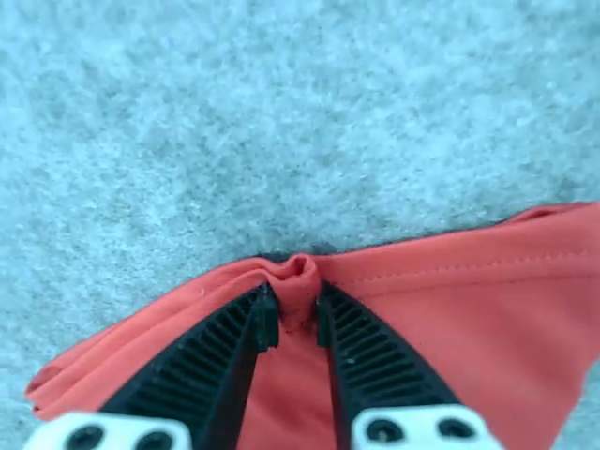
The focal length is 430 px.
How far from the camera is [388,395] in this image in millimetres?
84

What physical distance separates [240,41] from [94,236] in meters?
0.069

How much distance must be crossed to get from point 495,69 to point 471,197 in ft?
0.101

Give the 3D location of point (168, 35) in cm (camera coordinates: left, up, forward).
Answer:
(2.7, 4.2, 9.6)

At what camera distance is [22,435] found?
17.3 centimetres

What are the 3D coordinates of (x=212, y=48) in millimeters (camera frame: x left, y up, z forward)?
(18, 39, 97)

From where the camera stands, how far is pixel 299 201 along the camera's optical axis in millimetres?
113

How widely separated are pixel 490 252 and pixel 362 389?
5.2 cm

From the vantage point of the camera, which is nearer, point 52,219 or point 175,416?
point 175,416

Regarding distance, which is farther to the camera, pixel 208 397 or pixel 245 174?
pixel 245 174

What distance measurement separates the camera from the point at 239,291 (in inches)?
4.85

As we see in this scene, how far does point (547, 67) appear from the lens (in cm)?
9.3

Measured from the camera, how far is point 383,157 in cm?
10.6

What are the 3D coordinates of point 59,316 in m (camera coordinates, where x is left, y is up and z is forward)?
(0.075, -0.031, 0.139)

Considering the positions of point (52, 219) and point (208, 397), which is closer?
point (208, 397)

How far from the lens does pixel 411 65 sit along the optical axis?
95 mm

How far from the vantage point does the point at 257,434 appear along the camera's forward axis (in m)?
0.145

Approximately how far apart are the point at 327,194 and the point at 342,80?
0.095ft

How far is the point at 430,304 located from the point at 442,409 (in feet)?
0.151

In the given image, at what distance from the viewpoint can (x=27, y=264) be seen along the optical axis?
0.130 meters

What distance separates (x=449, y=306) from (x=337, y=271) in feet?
0.108
